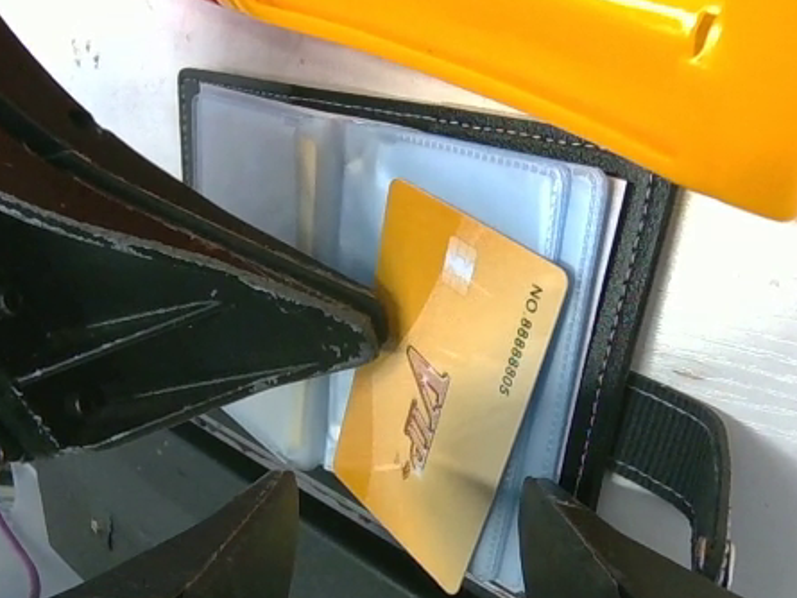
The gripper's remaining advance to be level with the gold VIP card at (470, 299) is 1.1 in.
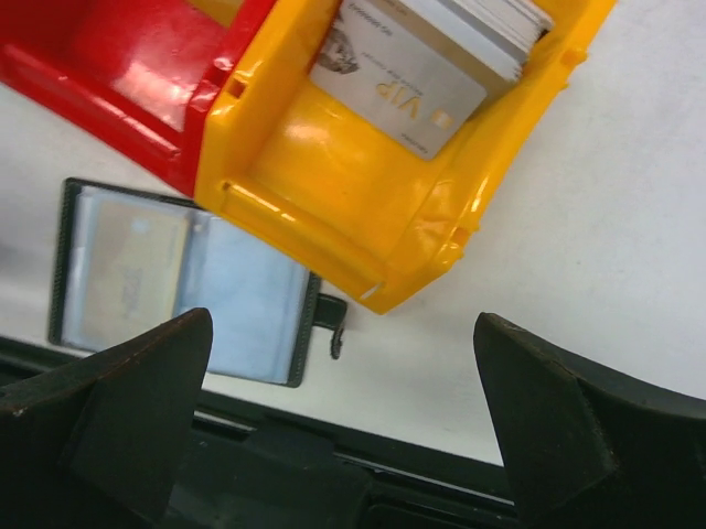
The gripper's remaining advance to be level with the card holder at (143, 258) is 3.3 in.
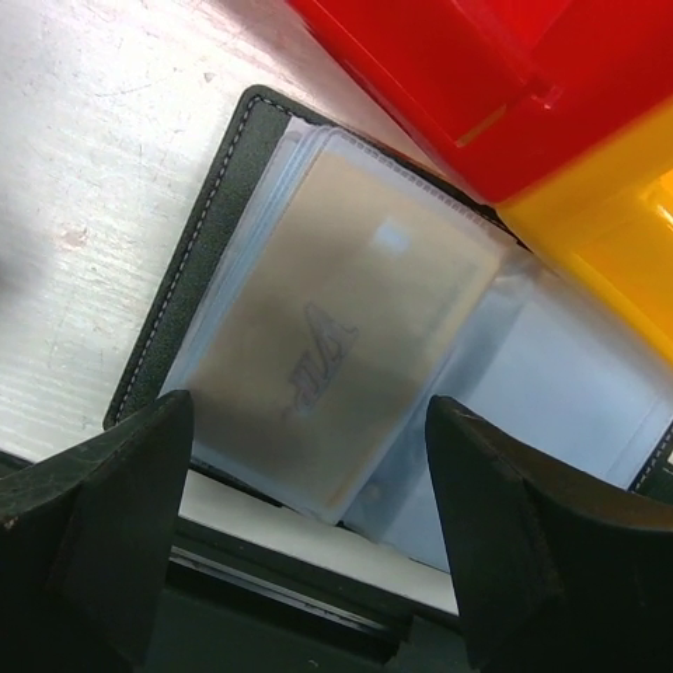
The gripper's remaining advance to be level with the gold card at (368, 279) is 0.9 in.
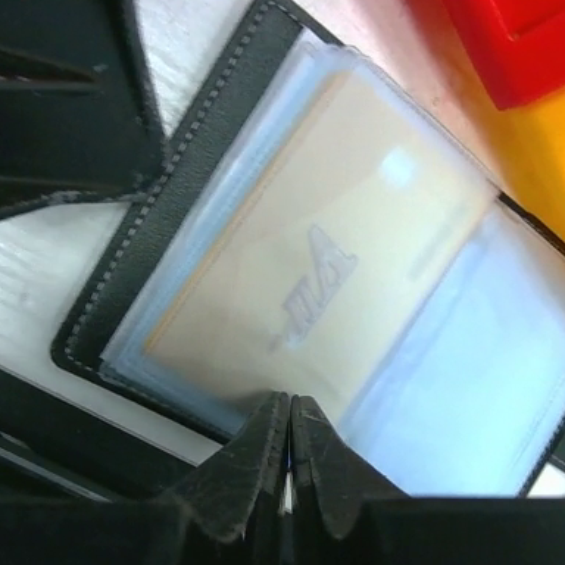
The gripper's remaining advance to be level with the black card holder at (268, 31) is 2.6 in.
